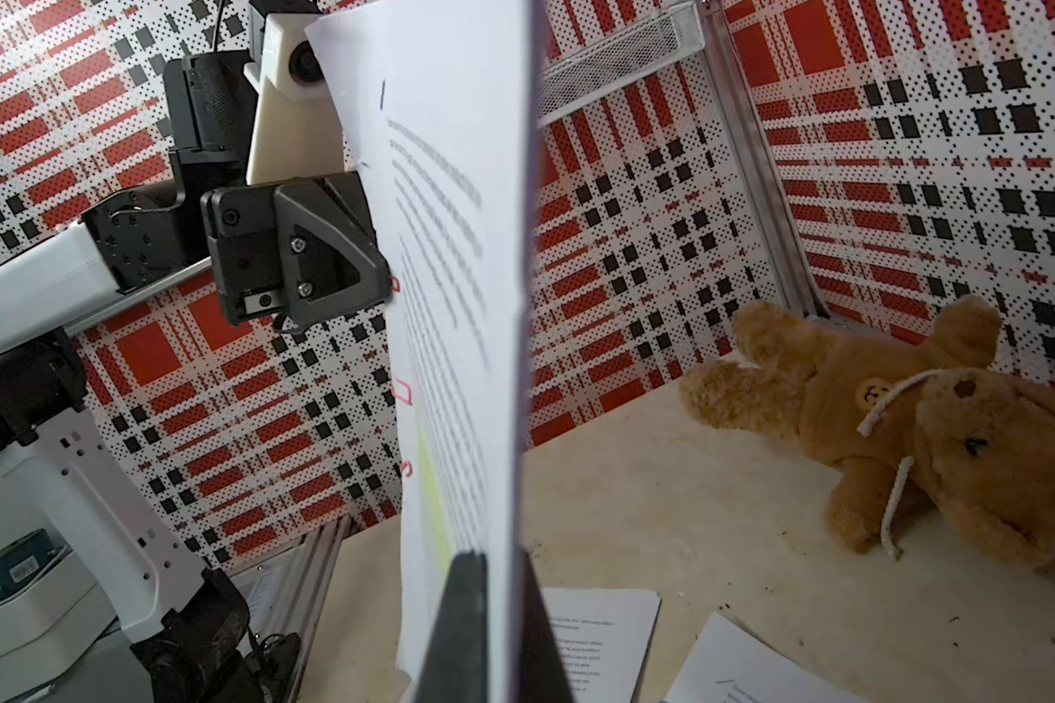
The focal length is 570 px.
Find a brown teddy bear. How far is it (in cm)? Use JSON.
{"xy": [1024, 469], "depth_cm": 36.8}
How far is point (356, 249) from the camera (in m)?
0.250
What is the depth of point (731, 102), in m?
0.772
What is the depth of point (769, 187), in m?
0.800
